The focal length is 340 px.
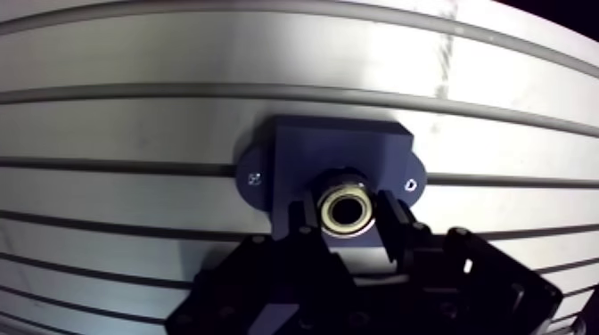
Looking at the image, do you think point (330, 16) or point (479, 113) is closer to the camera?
point (330, 16)

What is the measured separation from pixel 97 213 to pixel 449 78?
0.829 feet

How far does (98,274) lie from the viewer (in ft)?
0.81

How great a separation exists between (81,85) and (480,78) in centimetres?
25.1

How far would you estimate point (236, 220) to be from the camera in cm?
22.3

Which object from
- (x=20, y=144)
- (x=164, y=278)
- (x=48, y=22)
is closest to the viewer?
(x=48, y=22)

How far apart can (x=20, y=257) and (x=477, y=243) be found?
35.1 cm

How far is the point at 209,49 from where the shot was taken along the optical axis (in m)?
0.18

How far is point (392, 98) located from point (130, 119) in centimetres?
15.9

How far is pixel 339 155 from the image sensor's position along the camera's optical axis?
0.590ft

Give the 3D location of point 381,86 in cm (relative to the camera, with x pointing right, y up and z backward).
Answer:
(5.5, 4.9, -18.8)

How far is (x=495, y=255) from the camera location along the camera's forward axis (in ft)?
0.37

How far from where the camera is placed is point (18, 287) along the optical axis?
0.25 meters

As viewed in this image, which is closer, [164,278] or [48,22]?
[48,22]

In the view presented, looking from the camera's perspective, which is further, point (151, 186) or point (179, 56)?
point (151, 186)

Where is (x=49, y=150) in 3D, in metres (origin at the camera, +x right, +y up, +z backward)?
(-0.165, 0.015, -0.196)

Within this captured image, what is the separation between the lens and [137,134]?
0.642 ft

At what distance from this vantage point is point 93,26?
16.6cm

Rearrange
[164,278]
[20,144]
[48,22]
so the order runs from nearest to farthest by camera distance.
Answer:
[48,22]
[20,144]
[164,278]

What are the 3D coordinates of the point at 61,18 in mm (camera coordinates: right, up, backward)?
(-144, 97, -167)

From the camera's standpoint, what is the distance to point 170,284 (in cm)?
25.1

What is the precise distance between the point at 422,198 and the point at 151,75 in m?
0.19

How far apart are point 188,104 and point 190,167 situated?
1.67 inches
